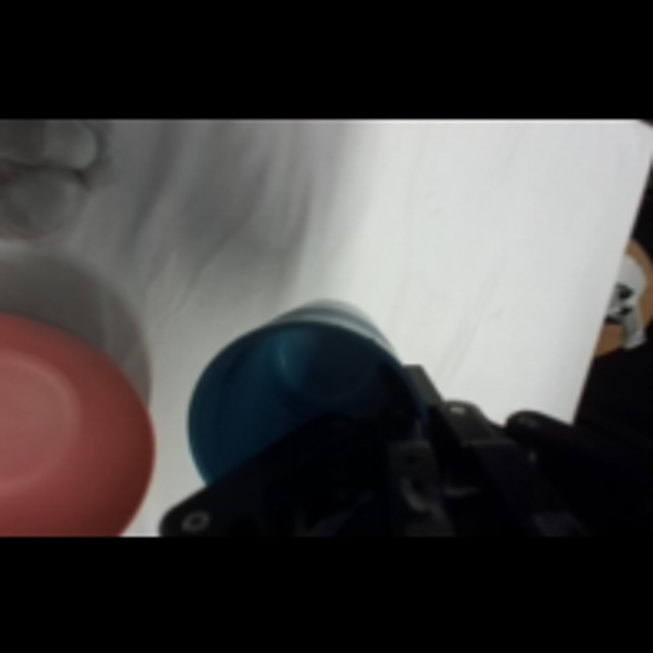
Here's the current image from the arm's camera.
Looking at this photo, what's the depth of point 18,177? Approximately 186 mm.
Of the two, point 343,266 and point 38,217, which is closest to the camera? Point 38,217.
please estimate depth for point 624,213 Approximately 510 mm.
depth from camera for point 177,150 Approximately 264 mm.
